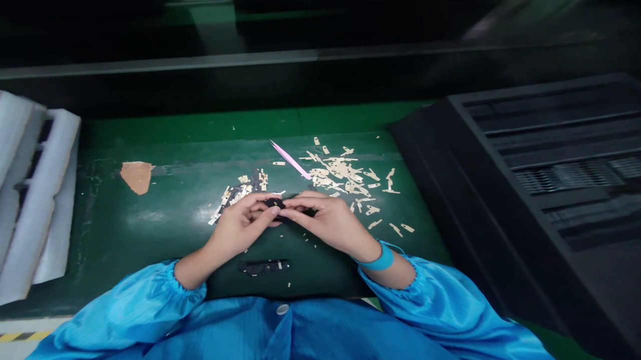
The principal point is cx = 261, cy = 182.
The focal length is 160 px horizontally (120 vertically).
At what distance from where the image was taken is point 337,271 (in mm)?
272

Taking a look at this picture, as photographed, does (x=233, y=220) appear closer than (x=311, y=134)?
Yes

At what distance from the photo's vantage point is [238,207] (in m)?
0.23

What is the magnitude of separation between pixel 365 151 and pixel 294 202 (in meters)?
0.23

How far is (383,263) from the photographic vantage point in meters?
0.20

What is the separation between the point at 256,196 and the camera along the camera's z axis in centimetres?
24.1

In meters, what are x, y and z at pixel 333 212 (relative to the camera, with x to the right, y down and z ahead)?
(0.093, 0.052, 0.208)

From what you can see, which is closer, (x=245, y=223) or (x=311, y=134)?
(x=245, y=223)

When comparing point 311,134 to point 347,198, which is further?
point 311,134

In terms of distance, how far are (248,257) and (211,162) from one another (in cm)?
24.9

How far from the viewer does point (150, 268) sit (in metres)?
0.23

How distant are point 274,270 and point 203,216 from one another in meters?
0.17

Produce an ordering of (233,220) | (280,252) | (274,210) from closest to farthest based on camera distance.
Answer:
(233,220) → (274,210) → (280,252)

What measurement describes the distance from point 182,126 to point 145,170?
0.528 ft

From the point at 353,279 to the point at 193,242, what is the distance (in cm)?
28.4

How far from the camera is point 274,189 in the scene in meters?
0.31

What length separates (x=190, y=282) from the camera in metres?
0.21

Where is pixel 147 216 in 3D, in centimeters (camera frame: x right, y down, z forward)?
(-21.5, 8.6, 30.2)

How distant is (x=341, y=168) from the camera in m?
0.33

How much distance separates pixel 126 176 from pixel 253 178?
0.26m

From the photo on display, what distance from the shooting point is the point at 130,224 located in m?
0.29

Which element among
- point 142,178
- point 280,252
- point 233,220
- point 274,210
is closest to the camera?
point 233,220

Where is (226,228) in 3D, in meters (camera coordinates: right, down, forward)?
(-0.048, 0.084, 0.221)
